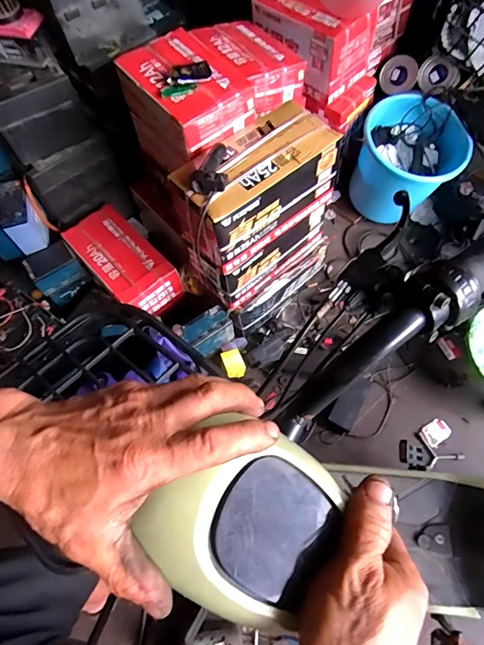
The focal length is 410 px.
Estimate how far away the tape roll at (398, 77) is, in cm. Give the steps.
Endpoints: (398, 54), (398, 94)
True size ~ 13.9 cm
Size in pixels = 94 - 54 = 40 px
Distance from the camera = focal length * true size / size in pixels = 410 * 13.9 / 40 = 142.5 cm
